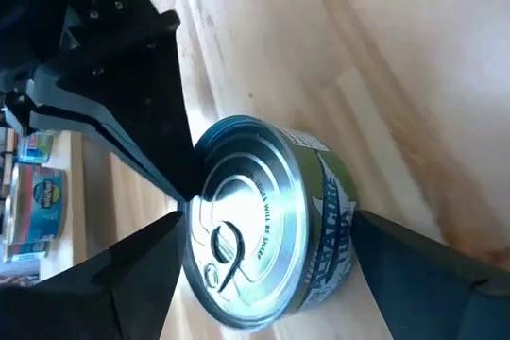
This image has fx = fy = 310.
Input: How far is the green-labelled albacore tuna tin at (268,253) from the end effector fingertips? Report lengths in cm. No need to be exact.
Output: 1 cm
